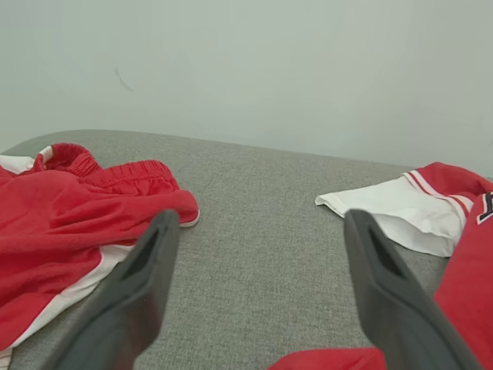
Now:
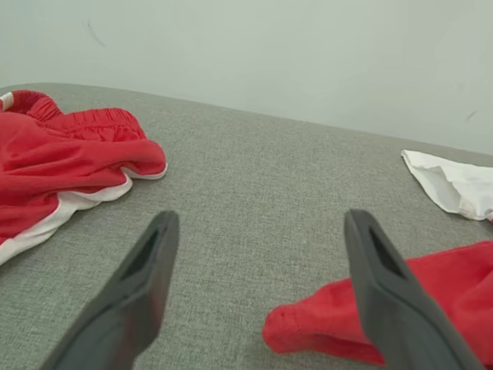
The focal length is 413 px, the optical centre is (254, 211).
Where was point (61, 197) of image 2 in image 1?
[104, 252]
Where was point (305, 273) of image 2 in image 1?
[339, 319]
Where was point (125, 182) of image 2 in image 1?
hidden
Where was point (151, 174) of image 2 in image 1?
[185, 223]
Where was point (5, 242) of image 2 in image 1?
[54, 298]
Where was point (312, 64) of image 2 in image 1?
[331, 99]
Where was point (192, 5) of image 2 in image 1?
[214, 49]
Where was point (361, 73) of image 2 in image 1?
[381, 105]
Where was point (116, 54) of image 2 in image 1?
[143, 98]
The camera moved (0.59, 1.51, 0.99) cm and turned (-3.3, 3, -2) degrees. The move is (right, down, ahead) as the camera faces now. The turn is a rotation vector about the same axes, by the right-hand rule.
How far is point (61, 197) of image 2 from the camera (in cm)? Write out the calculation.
In image 1: (104, 252)
Lens distortion: small
Without the rotation = (104, 252) rotated by (3.3, -3, 2) degrees = (79, 223)
Disparity in y = 223 - 197 = 26 px
Pixels from centre = 223 - 211 = 12 px
Depth = (focal length * move down - pixels from centre * move ahead) / disparity = (413 * 1.51 - 12 * 0.99) / 26 = (623.63 - 11.88) / 26 = 611.75 / 26 = 23.5 cm
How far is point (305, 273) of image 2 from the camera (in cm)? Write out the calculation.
In image 1: (339, 319)
Lens distortion: small
Without the rotation = (339, 319) rotated by (3.3, -3, 2) degrees = (312, 296)
Disparity in y = 296 - 273 = 23 px
Pixels from centre = 296 - 211 = 85 px
Depth = (focal length * move down - pixels from centre * move ahead) / disparity = (413 * 1.51 - 85 * 0.99) / 23 = (623.63 - 84.15) / 23 = 539.48 / 23 = 23.5 cm
